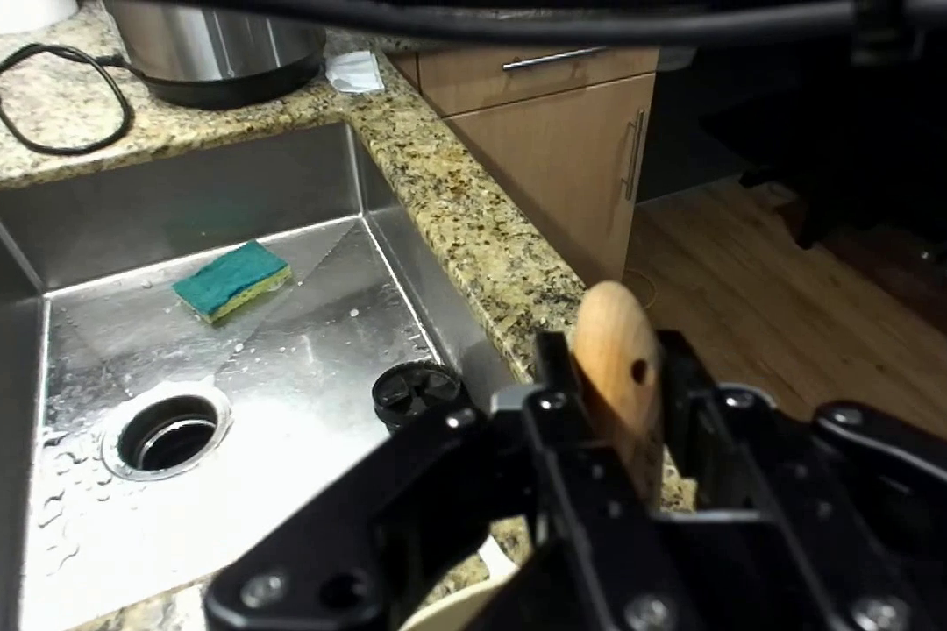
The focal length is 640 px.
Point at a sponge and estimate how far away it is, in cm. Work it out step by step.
Pixel: (245, 272)
Endpoints: (189, 304), (276, 256)
Span in the image = sqrt((276 - 189)**2 + (304 - 256)**2) = 99 px
Actual span ~ 11.1 cm
Depth = focal length * actual span / span in the image = 640 * 11.1 / 99 = 71.8 cm
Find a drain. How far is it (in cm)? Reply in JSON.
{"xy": [167, 428], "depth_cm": 64.4}
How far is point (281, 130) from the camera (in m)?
0.740
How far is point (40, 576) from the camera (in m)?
0.517
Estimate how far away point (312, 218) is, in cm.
83.2
